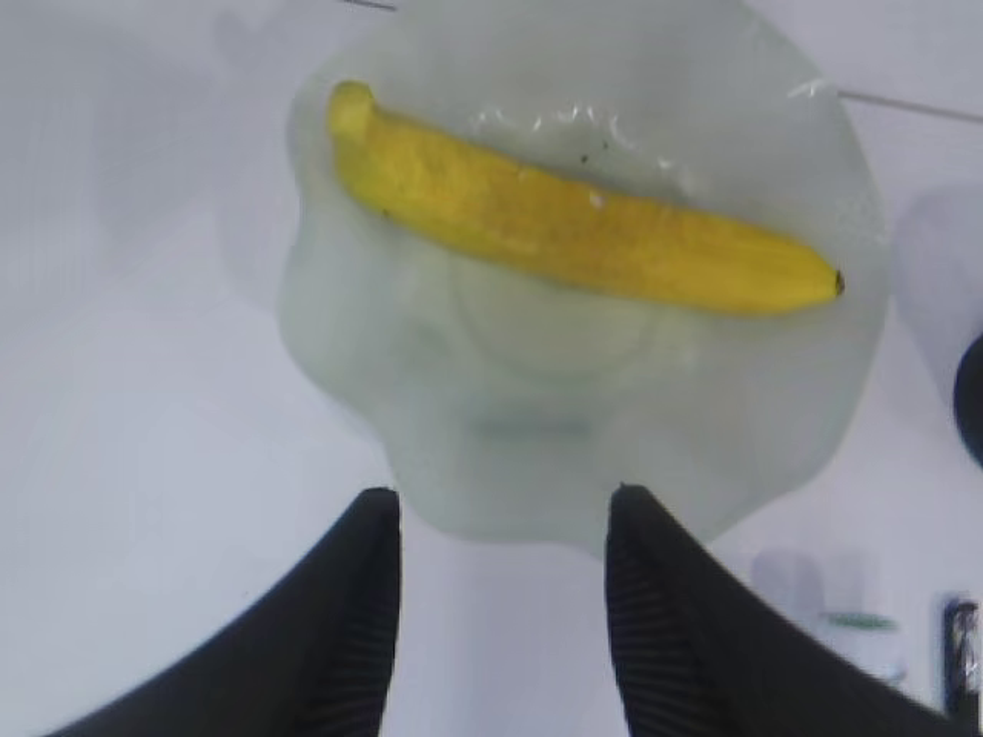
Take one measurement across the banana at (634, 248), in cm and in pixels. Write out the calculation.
Actual size ≈ 18.9 cm
Endpoints: (331, 140), (800, 308)
Apparent size = √((800 − 331)² + (308 − 140)²) = 498 px
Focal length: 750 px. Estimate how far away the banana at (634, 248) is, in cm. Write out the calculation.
Distance from the camera = focal length × actual size ÷ apparent size = 750 × 18.9 ÷ 498 = 28.5 cm
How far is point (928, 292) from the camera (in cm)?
34.4
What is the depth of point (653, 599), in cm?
9.3
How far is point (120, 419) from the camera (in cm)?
26.2
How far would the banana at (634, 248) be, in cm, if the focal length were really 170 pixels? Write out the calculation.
Distance from the camera = focal length × actual size ÷ apparent size = 170 × 18.9 ÷ 498 = 6.5 cm
